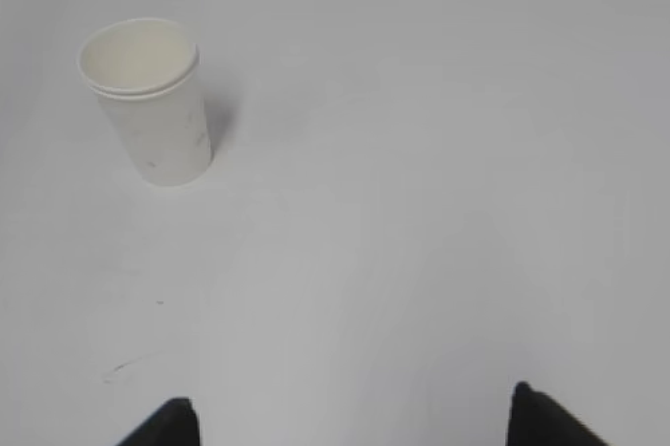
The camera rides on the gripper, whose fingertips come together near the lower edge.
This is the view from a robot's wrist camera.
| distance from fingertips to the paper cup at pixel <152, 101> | 33.0cm |
